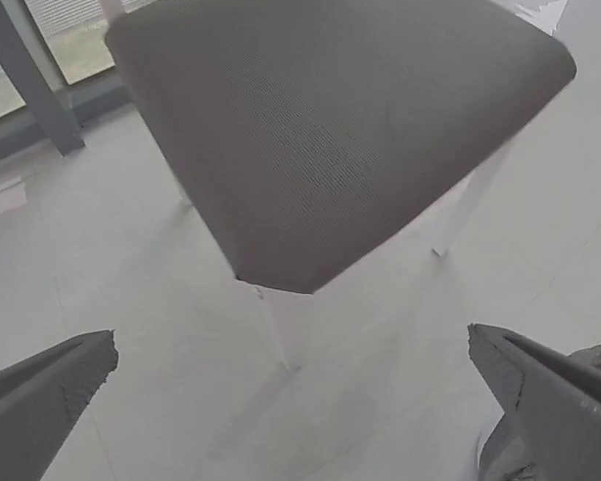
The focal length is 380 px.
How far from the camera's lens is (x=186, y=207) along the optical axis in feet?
2.42

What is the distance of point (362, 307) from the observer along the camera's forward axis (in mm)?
653

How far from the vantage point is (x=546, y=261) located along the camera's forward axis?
0.68m

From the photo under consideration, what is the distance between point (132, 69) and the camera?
0.29 metres

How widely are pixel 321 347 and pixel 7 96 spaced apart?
91.2 cm

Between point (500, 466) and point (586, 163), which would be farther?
point (586, 163)

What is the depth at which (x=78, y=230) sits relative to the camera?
0.71 metres

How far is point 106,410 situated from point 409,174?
0.60 m

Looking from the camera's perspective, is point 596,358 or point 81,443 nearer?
point 596,358

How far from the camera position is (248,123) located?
24.8 centimetres

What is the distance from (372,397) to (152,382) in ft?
1.14

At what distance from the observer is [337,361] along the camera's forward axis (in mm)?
614

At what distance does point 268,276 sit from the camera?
0.22 m

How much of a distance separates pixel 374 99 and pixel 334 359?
0.46 m

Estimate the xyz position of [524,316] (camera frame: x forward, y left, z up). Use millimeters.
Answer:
(635, -394, -149)

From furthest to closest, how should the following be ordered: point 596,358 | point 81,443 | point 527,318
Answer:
point 527,318, point 81,443, point 596,358

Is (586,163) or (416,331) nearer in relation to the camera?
(416,331)

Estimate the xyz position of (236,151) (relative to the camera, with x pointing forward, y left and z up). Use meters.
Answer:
(0.237, 0.041, 0.056)

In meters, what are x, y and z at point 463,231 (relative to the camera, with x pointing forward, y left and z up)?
(0.712, -0.313, 0.009)

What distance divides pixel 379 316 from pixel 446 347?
0.406ft

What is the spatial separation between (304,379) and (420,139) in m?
0.47

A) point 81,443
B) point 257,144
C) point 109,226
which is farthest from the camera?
point 109,226

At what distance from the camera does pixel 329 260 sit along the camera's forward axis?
0.22 m
